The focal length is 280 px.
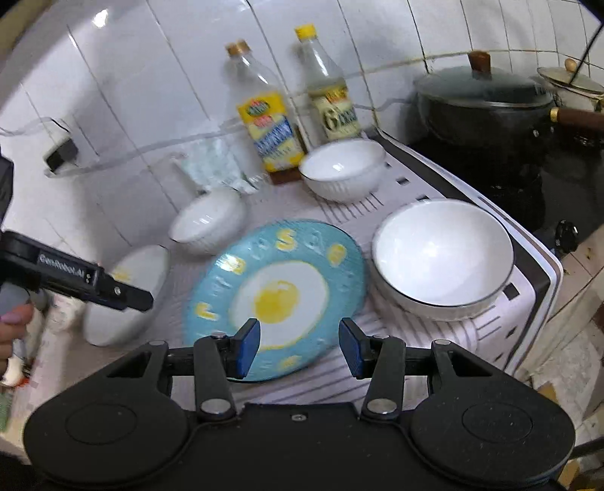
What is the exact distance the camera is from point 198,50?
344mm

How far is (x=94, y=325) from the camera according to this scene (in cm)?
35.6

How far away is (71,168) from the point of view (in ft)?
1.304

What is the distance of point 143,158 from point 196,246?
25.3cm

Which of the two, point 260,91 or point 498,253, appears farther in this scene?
point 260,91

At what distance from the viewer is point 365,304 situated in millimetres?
263

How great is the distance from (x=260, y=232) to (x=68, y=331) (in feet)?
1.581

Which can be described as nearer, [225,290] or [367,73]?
[225,290]

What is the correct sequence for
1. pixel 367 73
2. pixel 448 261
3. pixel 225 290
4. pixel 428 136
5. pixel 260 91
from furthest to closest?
pixel 428 136
pixel 367 73
pixel 260 91
pixel 225 290
pixel 448 261

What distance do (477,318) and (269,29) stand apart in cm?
50.1

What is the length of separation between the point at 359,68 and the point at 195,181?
36.6 centimetres

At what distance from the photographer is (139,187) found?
1.570ft

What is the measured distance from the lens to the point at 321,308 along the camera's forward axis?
27.8cm

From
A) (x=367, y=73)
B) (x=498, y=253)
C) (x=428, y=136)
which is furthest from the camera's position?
(x=428, y=136)

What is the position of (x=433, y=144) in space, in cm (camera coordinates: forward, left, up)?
(46.8, -26.1, 23.1)

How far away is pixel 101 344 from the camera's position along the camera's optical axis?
0.320 meters

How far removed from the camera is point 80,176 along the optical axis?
41.7cm

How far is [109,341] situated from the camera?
322 mm

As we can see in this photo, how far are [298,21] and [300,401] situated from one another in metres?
0.538

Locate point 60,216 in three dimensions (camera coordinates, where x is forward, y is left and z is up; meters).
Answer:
(0.453, 0.530, 0.103)

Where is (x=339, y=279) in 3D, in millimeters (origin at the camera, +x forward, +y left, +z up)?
(285, -41, -16)

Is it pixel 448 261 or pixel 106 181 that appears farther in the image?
pixel 106 181

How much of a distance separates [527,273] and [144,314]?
460mm
